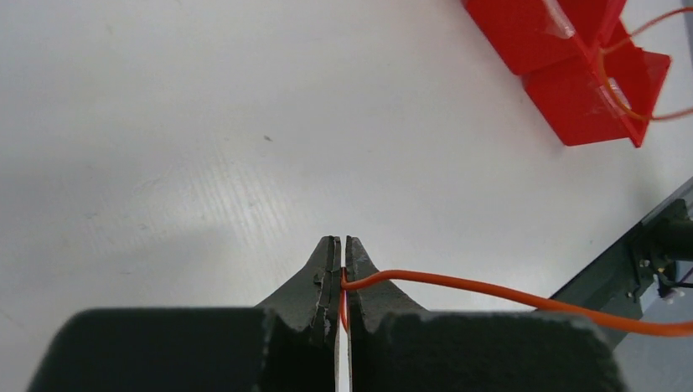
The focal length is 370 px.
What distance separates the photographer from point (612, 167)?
50.3 centimetres

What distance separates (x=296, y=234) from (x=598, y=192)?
1.430 feet

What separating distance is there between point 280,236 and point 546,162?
0.34m

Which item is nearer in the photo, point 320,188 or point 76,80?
point 76,80

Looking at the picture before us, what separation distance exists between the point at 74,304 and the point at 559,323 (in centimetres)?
25.4

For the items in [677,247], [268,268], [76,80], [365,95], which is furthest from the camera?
[677,247]

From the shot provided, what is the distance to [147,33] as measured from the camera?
0.23 metres

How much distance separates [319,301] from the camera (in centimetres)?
8.0

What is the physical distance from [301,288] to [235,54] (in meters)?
0.22

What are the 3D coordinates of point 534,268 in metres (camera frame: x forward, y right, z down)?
(0.413, 0.216, 0.083)

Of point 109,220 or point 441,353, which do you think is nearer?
point 441,353

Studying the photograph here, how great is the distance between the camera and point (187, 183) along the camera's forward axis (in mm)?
238

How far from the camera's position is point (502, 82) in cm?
39.3

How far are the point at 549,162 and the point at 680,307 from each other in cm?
43.4

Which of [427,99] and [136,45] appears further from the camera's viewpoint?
[427,99]

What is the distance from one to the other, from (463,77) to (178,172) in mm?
281

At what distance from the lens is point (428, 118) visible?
340 mm

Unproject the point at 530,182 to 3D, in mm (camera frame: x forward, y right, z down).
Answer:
(413, 211, -16)

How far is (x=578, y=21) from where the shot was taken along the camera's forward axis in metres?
0.38

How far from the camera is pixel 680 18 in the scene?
623 mm

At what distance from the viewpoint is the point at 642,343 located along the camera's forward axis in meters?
0.54

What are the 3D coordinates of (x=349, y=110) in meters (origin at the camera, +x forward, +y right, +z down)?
(0.299, 0.003, -0.070)

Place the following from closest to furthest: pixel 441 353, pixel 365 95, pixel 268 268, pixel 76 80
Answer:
1. pixel 441 353
2. pixel 76 80
3. pixel 268 268
4. pixel 365 95
